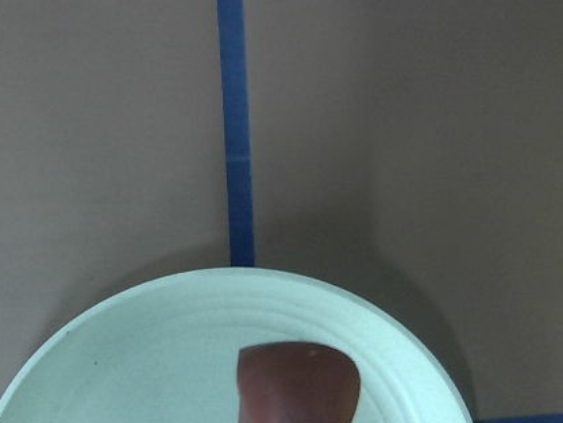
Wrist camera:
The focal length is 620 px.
From the camera, how far is the spot at pixel x=24, y=293? I need it in millimeters.
Seen from the camera, the spot at pixel x=24, y=293 lies at a depth of 245mm.
Quick one: depth of the spot at pixel x=552, y=135? I need it in millimeters.
The distance between the camera and the spot at pixel x=552, y=135 comes out to 259mm.
Are the camera and the spot at pixel x=288, y=323 more than 100mm apart?
yes
